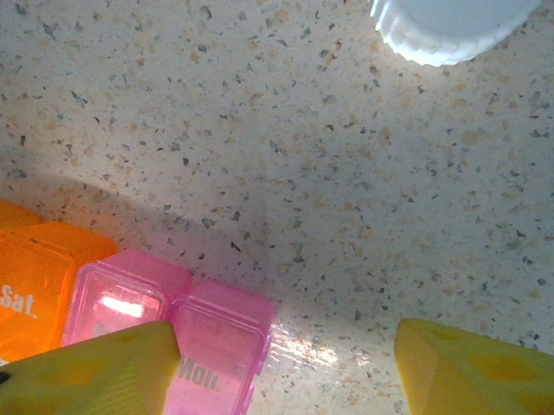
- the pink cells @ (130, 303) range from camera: 9.5 cm
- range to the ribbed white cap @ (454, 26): 8.2 cm
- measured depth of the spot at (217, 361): 9.5 cm
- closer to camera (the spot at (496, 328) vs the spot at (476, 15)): The spot at (476, 15)
